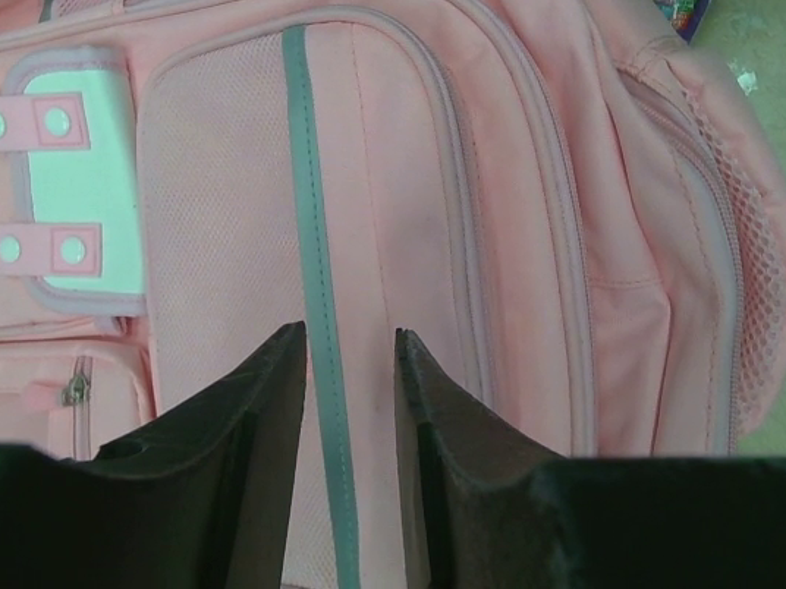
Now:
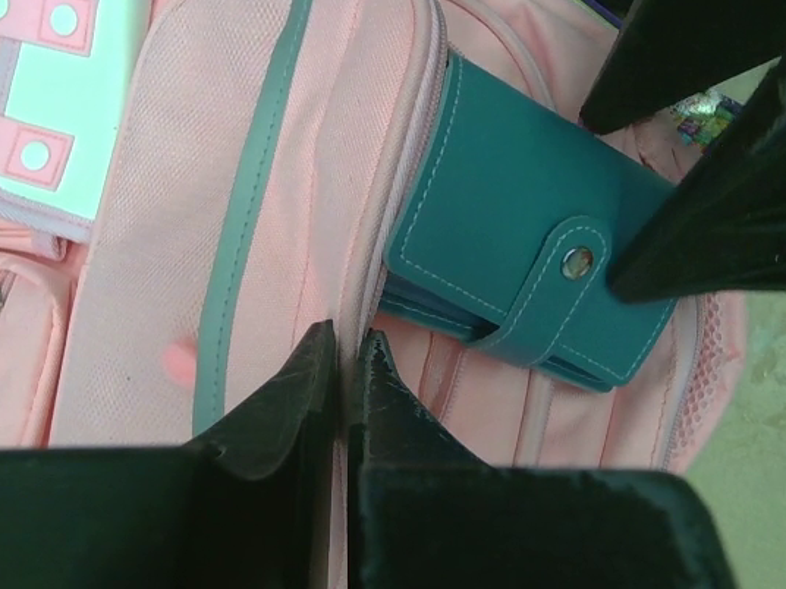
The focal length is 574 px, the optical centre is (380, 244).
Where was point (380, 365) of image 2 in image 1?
on the gripper
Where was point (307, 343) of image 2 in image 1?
on the gripper
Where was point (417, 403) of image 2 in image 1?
on the gripper
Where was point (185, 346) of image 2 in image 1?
hidden
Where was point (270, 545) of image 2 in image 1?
on the gripper
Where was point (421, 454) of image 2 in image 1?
on the gripper
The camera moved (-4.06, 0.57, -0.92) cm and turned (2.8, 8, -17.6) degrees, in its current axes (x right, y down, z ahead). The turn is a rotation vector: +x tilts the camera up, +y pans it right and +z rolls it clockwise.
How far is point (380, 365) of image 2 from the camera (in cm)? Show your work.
Same point in image 1: it moves with the camera, so can't triangulate
Depth by eye: about 11.2 cm
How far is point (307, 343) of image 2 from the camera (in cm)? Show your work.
Same point in image 1: it moves with the camera, so can't triangulate
Depth by eye: about 12.7 cm
